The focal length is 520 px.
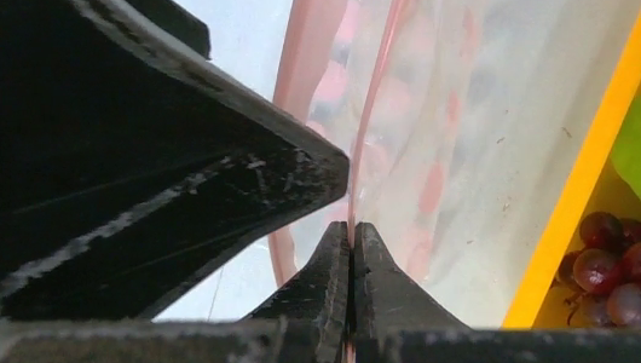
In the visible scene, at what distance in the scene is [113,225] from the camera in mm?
96

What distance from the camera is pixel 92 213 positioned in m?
0.092

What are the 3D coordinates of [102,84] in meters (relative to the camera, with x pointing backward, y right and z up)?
(-0.081, -0.033, 0.015)

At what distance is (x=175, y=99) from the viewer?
90 millimetres

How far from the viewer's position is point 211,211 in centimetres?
11.0

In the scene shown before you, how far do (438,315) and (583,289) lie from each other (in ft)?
0.602

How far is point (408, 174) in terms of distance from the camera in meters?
0.314

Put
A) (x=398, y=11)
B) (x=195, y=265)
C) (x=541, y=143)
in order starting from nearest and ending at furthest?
1. (x=195, y=265)
2. (x=541, y=143)
3. (x=398, y=11)

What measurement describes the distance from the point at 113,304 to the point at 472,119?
0.253m

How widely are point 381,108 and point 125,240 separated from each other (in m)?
0.245

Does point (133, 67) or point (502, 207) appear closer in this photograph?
point (133, 67)

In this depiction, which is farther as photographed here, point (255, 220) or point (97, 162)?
point (255, 220)

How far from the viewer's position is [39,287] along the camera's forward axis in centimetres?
9.2

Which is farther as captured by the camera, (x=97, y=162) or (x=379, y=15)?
(x=379, y=15)

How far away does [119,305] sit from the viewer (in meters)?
0.103

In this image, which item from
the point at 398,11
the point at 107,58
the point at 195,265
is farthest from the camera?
the point at 398,11

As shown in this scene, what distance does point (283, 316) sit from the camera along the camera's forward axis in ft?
0.272

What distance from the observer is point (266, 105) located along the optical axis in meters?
0.106

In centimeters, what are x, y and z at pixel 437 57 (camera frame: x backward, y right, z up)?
(-32.0, 7.3, 7.8)

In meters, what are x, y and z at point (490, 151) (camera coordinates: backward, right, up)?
(-0.303, 0.101, 0.018)

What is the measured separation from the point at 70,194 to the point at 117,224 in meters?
0.011

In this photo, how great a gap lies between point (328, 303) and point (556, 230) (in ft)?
0.574
